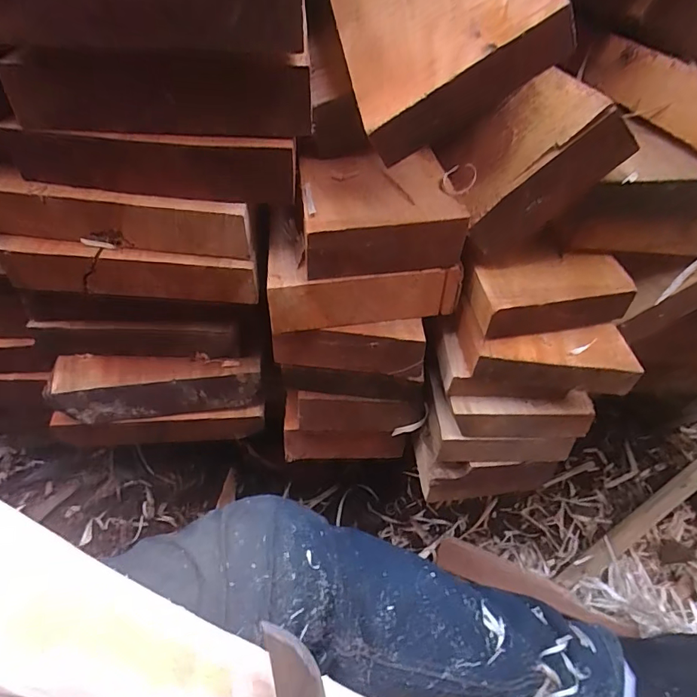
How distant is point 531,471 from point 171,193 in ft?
1.279

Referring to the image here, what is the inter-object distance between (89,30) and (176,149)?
3.00 inches

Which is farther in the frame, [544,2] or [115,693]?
[544,2]

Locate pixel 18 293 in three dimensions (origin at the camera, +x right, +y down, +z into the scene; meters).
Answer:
(-0.291, -0.049, 0.415)

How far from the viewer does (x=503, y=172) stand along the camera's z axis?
35.0 centimetres

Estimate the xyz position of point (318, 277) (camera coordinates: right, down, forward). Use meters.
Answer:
(-0.022, -0.052, 0.347)

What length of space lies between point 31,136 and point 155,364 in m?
0.210

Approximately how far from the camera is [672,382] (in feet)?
2.197

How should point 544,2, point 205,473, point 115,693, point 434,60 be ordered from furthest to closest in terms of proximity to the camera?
point 205,473, point 434,60, point 544,2, point 115,693

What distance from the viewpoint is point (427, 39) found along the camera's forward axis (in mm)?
306

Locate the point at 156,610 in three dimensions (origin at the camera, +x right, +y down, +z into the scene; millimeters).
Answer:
(-74, 101, 181)

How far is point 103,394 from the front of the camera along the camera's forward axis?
438 millimetres

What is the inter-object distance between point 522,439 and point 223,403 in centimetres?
28.3

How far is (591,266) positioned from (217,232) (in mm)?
298

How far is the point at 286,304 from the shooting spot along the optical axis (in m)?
0.351

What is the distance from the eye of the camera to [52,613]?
0.155 metres

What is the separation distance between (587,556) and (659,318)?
395 millimetres

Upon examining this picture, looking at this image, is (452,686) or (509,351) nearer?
(509,351)

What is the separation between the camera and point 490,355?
35.8 cm

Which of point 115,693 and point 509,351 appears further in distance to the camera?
point 509,351

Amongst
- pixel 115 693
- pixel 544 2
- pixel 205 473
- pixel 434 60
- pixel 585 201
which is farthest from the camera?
pixel 205 473

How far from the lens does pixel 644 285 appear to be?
1.336 ft

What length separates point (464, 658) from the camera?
0.448 m
